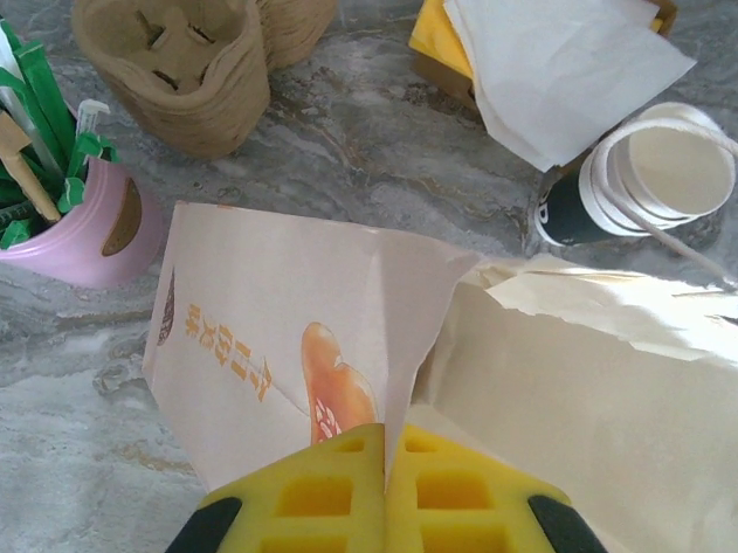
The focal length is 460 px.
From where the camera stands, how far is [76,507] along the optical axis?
1.213 feet

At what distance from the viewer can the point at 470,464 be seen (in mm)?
71

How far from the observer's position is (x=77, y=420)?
37.9 cm

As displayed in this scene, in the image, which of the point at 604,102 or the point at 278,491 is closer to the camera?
the point at 278,491

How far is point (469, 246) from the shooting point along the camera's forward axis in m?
0.460

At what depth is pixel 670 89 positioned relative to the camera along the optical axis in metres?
0.532

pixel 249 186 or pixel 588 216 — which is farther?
pixel 249 186

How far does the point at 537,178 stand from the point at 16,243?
44.6cm

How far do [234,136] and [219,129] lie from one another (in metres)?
0.028

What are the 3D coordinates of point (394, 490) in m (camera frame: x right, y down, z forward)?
(0.004, 0.030, 0.064)

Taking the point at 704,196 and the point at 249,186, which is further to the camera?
the point at 249,186

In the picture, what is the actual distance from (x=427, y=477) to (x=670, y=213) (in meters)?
0.337

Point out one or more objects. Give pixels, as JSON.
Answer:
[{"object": "tilted paper bag", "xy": [264, 311]}]

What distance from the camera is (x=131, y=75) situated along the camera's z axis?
29.6 centimetres

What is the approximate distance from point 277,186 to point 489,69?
0.747 ft

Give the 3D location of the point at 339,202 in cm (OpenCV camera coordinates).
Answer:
(-2.8, -7.1, 44.4)

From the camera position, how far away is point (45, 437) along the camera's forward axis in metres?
0.373

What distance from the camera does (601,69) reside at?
17.80 inches
